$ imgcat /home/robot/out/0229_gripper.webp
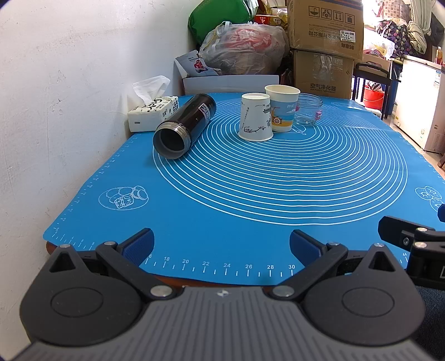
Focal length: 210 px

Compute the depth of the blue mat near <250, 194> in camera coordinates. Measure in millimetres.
approximately 257 mm

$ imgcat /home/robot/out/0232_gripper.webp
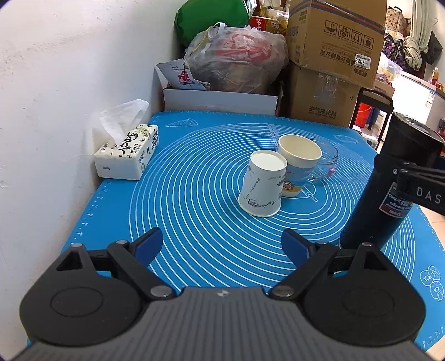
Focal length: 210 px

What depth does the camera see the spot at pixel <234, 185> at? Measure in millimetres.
approximately 351 mm

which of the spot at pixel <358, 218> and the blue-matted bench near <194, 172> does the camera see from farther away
the blue-matted bench near <194, 172>

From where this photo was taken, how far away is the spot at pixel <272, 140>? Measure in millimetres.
approximately 491 mm

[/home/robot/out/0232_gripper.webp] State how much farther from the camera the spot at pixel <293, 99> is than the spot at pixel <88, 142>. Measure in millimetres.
approximately 353 mm

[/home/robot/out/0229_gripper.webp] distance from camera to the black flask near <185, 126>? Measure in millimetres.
approximately 318 mm

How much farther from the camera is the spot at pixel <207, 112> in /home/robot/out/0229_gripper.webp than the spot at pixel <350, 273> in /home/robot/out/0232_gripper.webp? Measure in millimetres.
339 mm

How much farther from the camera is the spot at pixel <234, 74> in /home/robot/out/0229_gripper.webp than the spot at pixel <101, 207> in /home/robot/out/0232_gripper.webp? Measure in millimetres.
415 mm

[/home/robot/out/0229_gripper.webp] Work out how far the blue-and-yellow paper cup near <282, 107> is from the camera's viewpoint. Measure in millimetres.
approximately 364 mm

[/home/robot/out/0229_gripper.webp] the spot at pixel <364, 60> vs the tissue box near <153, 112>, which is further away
the spot at pixel <364, 60>

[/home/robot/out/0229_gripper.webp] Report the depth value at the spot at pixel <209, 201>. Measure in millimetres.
approximately 251 mm

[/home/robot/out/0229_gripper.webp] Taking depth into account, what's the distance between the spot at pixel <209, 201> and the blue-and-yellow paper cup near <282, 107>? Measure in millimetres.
approximately 237 mm

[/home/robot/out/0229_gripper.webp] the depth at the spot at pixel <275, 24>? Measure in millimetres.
approximately 889 mm

